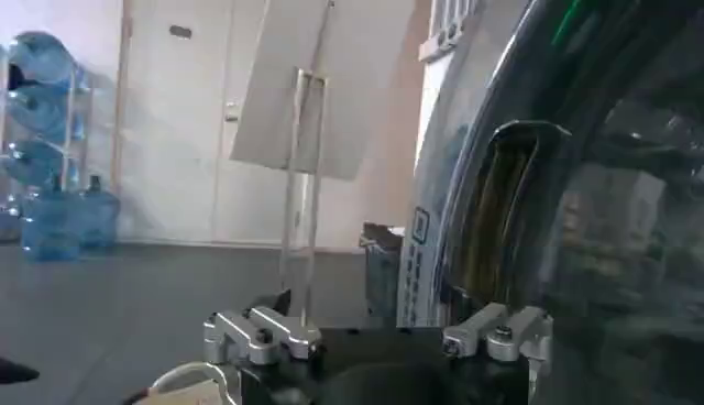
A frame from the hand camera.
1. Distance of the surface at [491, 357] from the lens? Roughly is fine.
5 in
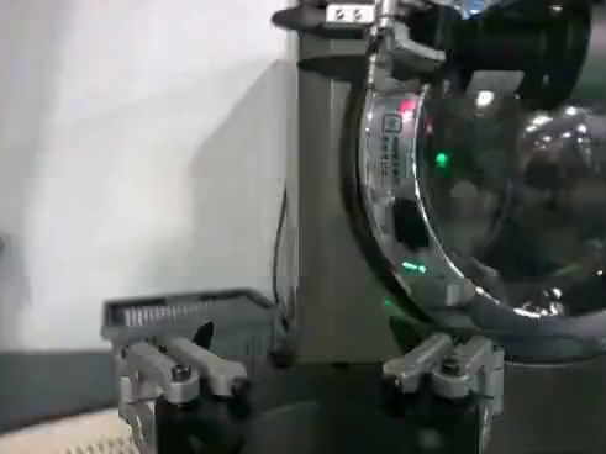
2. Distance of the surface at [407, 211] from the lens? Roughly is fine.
20 in
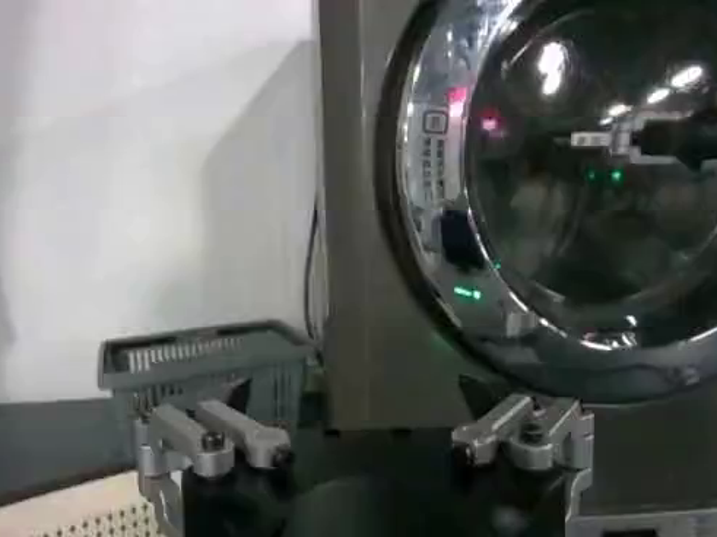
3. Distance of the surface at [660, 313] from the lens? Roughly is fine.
23 in
